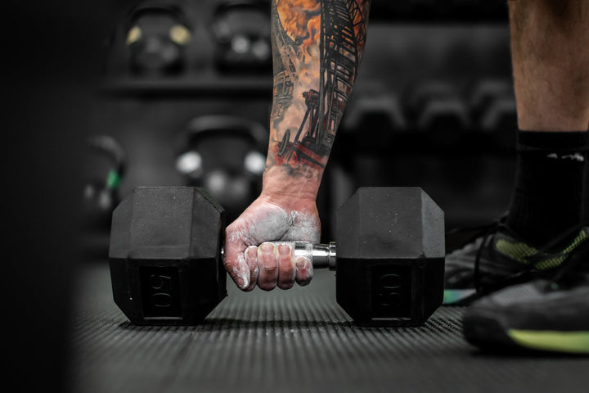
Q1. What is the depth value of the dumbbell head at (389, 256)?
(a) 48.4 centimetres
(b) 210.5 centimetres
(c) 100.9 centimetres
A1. (c)

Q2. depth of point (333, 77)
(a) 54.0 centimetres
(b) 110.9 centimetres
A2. (b)

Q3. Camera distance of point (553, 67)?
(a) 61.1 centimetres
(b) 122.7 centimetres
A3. (b)

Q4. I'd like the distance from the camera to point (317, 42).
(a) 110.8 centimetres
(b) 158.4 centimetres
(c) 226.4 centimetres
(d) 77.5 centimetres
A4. (a)

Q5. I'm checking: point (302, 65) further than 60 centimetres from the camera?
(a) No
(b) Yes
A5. (b)

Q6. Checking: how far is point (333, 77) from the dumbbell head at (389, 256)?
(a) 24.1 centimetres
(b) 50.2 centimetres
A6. (a)

